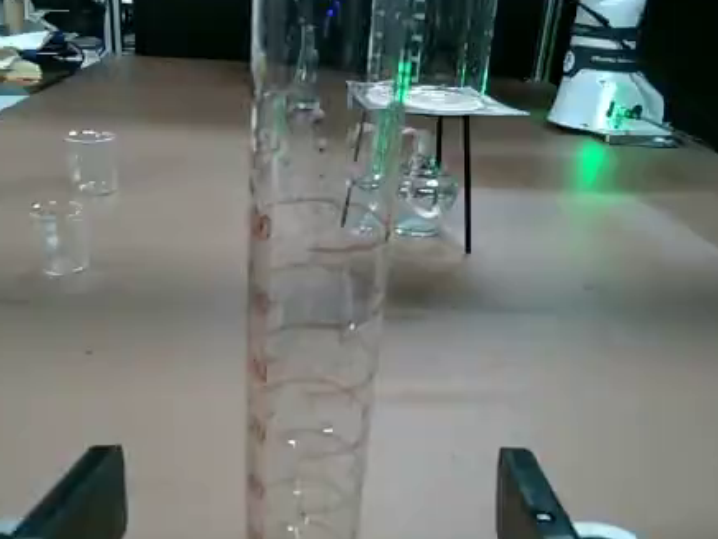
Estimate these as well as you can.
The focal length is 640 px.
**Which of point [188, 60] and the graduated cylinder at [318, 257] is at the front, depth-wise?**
the graduated cylinder at [318, 257]

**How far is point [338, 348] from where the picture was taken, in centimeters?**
14.9 cm

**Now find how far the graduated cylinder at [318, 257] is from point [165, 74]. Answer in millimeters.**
1358 mm

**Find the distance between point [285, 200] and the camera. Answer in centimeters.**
13.5 cm

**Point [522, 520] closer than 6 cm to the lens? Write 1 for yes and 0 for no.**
0

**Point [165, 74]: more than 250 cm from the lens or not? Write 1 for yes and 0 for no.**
0

